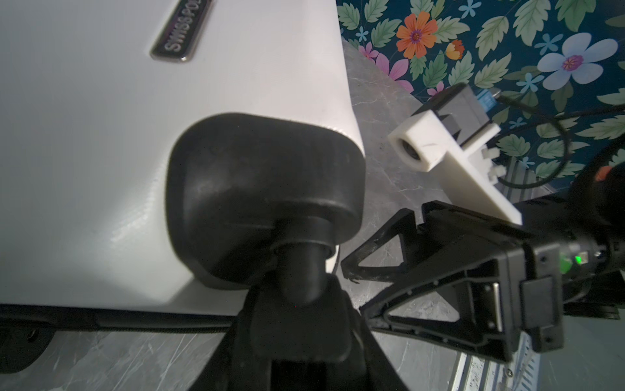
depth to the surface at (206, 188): 70 mm
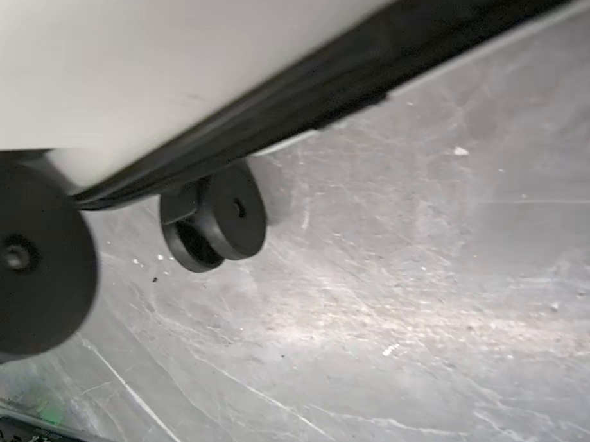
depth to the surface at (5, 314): 109 mm
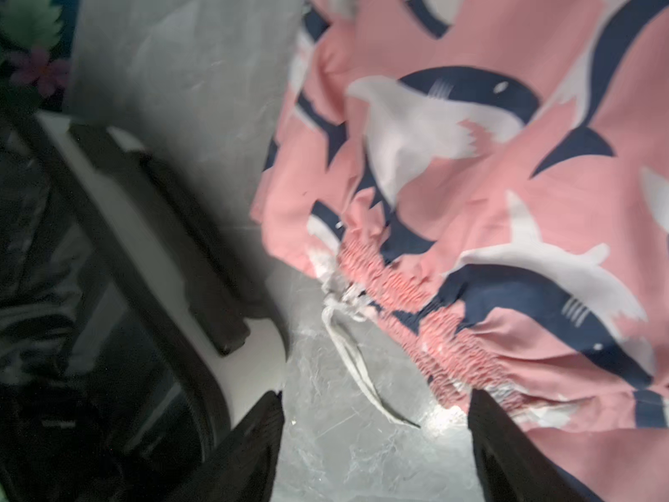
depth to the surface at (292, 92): 194 mm
